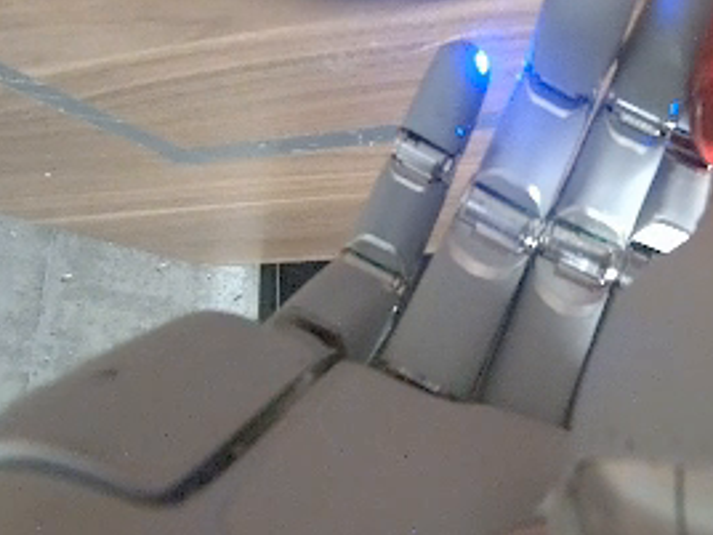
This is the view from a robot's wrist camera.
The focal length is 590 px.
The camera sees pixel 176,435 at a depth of three inches.
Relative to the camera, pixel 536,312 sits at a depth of four inches.
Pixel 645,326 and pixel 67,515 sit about two inches from each other.
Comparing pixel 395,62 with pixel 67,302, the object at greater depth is pixel 67,302.
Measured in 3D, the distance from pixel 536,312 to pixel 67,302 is twenty-two inches.
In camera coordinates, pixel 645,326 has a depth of two inches.
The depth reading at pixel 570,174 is four inches.
